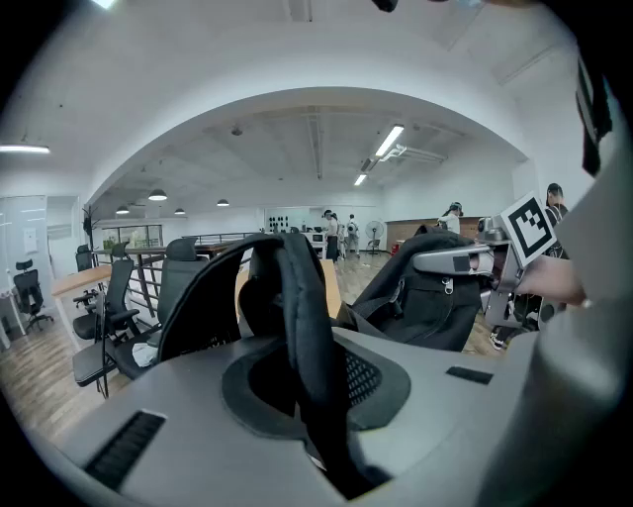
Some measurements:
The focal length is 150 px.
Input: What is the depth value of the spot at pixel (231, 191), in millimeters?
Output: 5885 millimeters
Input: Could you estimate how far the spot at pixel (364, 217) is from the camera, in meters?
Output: 6.208 meters
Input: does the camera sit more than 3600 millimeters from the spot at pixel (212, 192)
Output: Yes
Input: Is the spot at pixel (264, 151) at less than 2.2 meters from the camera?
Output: No
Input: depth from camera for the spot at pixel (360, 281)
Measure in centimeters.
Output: 327.9 centimeters
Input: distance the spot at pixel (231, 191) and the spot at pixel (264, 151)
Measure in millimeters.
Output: 2887 millimeters
